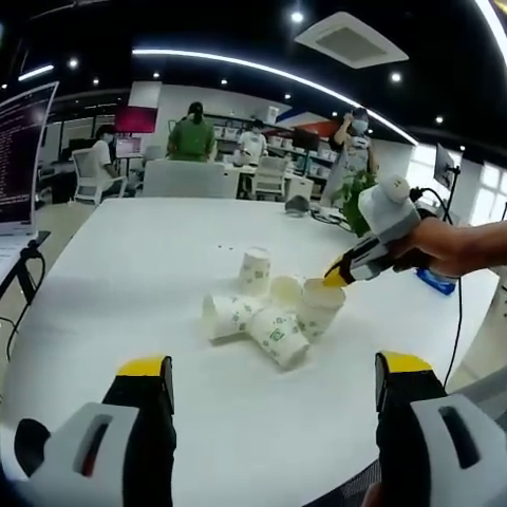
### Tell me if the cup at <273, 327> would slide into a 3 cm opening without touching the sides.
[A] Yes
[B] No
B

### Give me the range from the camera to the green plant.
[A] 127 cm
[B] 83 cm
B

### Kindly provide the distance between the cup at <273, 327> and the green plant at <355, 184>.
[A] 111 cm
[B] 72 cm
B

